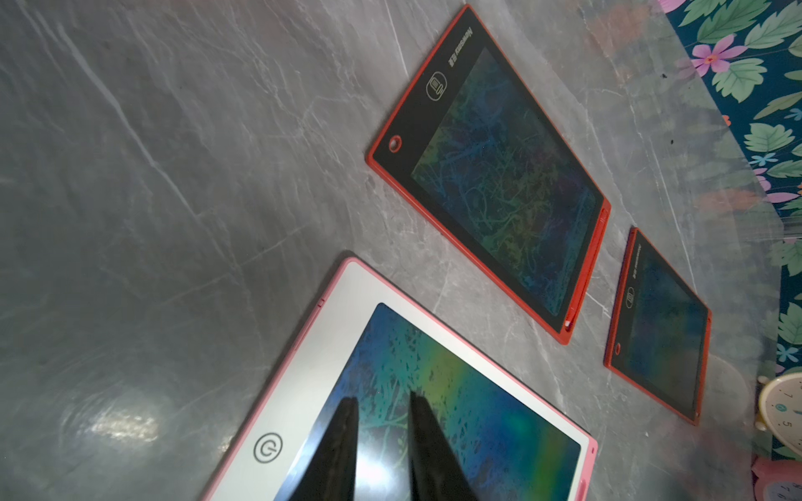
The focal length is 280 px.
<question>Is 32 cm more than the distance from the fingertips to the red tablet located at 469,150?</question>
<answer>Yes</answer>
<question>How far must the fingertips go to be at the printed circular button symbol located at 268,444, in centimetres? Tell me briefly.</question>
<answer>About 8.1 cm straight-line.</answer>
